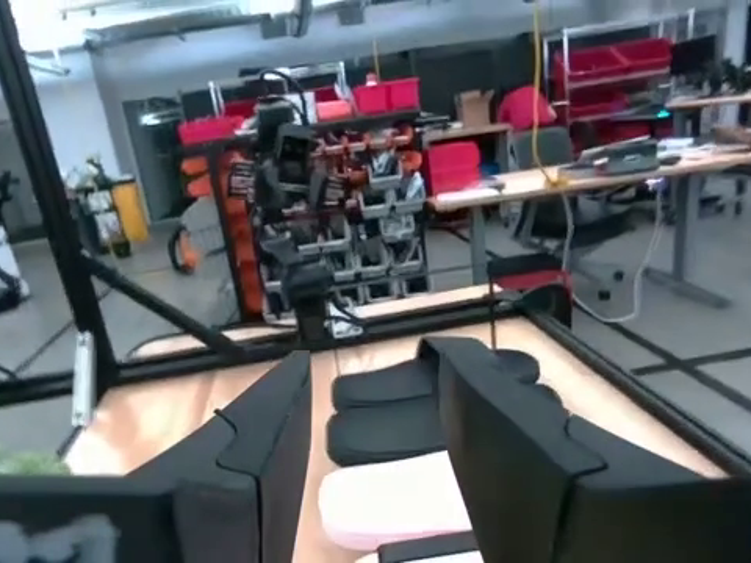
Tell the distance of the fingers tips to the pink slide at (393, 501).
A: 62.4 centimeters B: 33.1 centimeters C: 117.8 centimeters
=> B: 33.1 centimeters
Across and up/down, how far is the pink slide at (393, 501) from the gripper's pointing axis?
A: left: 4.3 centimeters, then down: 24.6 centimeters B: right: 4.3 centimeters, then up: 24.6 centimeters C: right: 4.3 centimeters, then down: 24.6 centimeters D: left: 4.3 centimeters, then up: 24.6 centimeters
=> C: right: 4.3 centimeters, then down: 24.6 centimeters
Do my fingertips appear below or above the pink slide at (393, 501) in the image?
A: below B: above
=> B: above
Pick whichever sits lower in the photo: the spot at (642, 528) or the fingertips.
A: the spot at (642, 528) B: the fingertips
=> A: the spot at (642, 528)
